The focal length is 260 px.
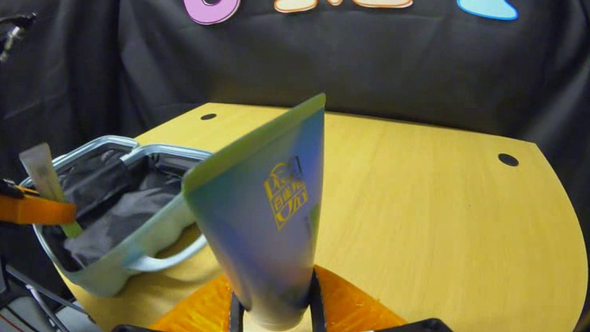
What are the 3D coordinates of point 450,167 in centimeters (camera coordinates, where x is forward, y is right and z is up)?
(44.0, 31.5, -0.6)

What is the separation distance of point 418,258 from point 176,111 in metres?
1.008

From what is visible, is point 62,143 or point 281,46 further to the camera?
point 62,143

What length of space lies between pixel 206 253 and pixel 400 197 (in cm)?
31.1

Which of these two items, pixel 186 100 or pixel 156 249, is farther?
pixel 186 100

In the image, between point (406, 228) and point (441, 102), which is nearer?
point (406, 228)

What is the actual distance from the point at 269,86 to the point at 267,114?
102 millimetres

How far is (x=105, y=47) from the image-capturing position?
69.8 cm

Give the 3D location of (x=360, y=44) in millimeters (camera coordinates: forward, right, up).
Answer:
(568, 175, 352)

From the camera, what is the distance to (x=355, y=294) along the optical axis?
0.106 m

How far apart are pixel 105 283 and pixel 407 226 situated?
41.4cm

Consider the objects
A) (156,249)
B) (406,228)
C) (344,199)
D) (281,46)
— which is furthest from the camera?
(281,46)

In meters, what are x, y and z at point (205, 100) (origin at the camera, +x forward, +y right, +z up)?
(0.863, -0.330, 0.276)

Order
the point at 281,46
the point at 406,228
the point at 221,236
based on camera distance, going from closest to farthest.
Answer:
the point at 221,236 < the point at 406,228 < the point at 281,46

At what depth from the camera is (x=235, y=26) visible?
641mm

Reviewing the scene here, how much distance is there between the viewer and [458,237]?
29.3 cm

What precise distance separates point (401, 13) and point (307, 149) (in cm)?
63.9

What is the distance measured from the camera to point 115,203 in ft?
1.288

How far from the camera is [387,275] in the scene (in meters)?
0.265

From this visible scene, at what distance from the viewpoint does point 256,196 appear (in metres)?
0.066

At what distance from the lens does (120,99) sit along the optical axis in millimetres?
847

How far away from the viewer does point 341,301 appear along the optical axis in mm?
100

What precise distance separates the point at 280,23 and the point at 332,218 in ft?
1.940
